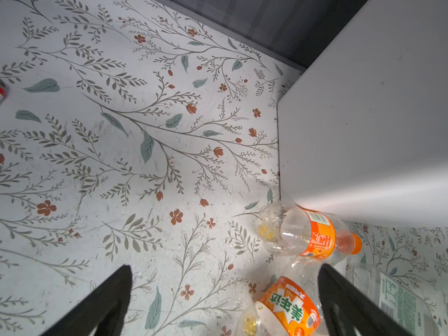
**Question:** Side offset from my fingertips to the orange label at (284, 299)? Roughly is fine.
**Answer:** Roughly 0.07 meters right for the orange label at (284, 299).

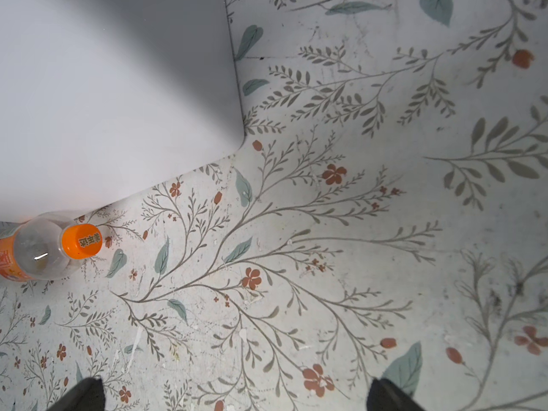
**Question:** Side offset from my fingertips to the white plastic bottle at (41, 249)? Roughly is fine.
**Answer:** Roughly 0.18 meters left for the white plastic bottle at (41, 249).

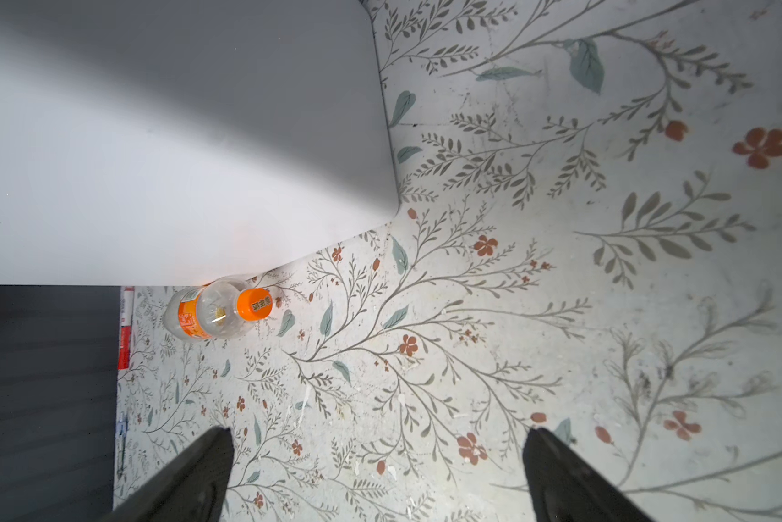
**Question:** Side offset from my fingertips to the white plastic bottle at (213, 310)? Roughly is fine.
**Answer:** Roughly 0.17 meters left for the white plastic bottle at (213, 310).

